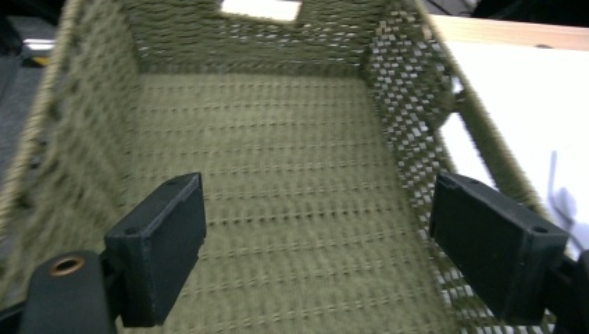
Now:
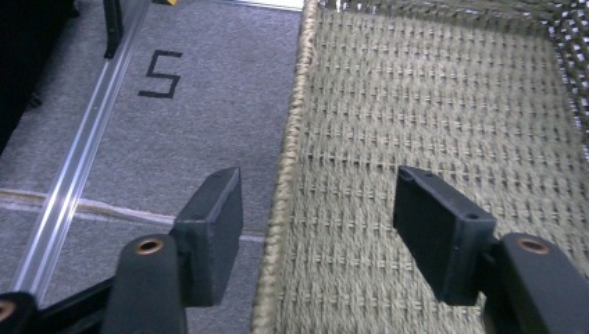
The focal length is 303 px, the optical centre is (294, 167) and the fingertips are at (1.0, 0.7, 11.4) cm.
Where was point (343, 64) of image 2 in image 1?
[174, 126]
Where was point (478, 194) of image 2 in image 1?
[311, 230]
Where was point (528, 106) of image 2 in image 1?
[350, 139]
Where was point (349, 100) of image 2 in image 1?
[180, 162]
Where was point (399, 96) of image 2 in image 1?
[231, 149]
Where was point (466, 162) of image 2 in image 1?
[297, 202]
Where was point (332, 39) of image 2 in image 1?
[162, 103]
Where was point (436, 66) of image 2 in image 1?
[266, 114]
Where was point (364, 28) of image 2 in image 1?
[195, 88]
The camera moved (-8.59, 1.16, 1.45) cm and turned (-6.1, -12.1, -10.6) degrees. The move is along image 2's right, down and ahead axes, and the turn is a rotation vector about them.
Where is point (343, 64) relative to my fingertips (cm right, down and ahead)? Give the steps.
In image 1: (174, 126)
Lens distortion: small
With the camera's turn undone = (174, 126) rotated by (6.1, 12.1, 10.6) degrees = (253, 81)
Parallax in x = 253 - 343 = -90 px
Pixels from centre = 253 - 294 = -41 px
Depth = (focal length * move right - pixels from centre * move ahead) / parallax = (303 * (-8.59) - (-41) * 1.45) / (-90) = (-2602.77 - (-59.45)) / (-90) = -2543.32 / (-90) = 28.3 cm
Right of the camera = (x - centre x) * depth / focal length = (343 - 294) * 28.3 / 303 = 4.6 cm
Down from the camera = (y - centre y) * depth / focal length = (64 - 167) * 28.3 / 303 = -9.6 cm
From the fingertips = (right, down, depth) - fingertips = (4.6, -9.6, 28.3) - (1.0, 0.7, 11.4) = (3.6, -10.3, 16.9) cm
Would closing now pinch that exact spot? no
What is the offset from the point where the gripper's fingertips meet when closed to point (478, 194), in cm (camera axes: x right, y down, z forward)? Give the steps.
In image 1: (311, 230)
Lens distortion: small
With the camera's turn undone = (311, 230) rotated by (6.1, 12.1, 10.6) degrees = (366, 206)
Parallax in x = 366 - 478 = -112 px
Pixels from centre = 366 - 294 = 72 px
Depth = (focal length * move right - pixels from centre * move ahead) / parallax = (303 * (-8.59) - 72 * 1.45) / (-112) = (-2602.77 - 104.4) / (-112) = -2707.17 / (-112) = 24.2 cm
Right of the camera: about 14.9 cm
Down from the camera: about 2.2 cm
From the fingertips = (right, down, depth) - fingertips = (14.9, 2.2, 24.2) - (1.0, 0.7, 11.4) = (13.9, 1.5, 12.8) cm
Would closing now pinch that exact spot? no
